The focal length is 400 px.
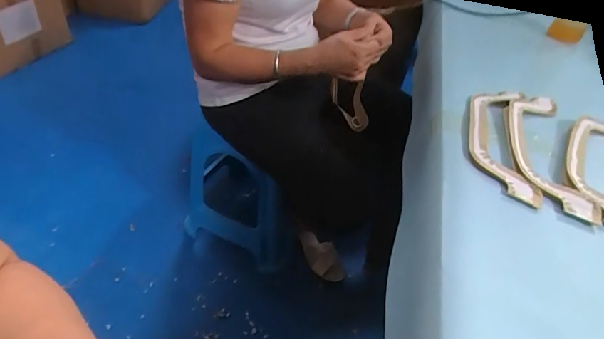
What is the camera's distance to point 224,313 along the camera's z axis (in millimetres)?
1059

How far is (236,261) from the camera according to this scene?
115.7 centimetres

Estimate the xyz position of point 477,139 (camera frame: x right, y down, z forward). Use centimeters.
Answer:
(23.1, -4.0, 52.0)

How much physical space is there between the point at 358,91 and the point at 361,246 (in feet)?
1.687

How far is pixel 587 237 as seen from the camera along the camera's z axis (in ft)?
1.385

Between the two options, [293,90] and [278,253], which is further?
[278,253]

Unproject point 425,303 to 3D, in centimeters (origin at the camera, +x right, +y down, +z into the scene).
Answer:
(11.4, 12.4, 36.5)

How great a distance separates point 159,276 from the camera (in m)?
1.141

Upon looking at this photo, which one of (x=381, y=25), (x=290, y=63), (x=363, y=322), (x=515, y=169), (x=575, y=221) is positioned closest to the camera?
(x=575, y=221)

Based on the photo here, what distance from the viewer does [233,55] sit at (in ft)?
2.332

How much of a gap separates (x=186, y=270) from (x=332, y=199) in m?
0.473

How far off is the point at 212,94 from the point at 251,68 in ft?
0.511

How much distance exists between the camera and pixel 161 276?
1.141 metres

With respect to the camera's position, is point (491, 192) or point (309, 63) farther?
point (309, 63)

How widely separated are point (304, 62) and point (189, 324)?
0.746 m

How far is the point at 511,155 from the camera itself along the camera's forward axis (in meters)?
0.503

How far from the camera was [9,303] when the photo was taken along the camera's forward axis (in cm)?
26.3

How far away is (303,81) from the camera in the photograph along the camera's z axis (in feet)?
2.574

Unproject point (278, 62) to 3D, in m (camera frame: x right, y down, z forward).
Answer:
(-0.041, -0.189, 0.696)

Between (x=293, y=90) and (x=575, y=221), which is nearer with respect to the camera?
(x=575, y=221)

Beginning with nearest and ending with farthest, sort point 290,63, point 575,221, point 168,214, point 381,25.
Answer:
point 575,221
point 290,63
point 381,25
point 168,214

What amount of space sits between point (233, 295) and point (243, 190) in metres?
0.388

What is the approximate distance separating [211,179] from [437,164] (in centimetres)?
105.2
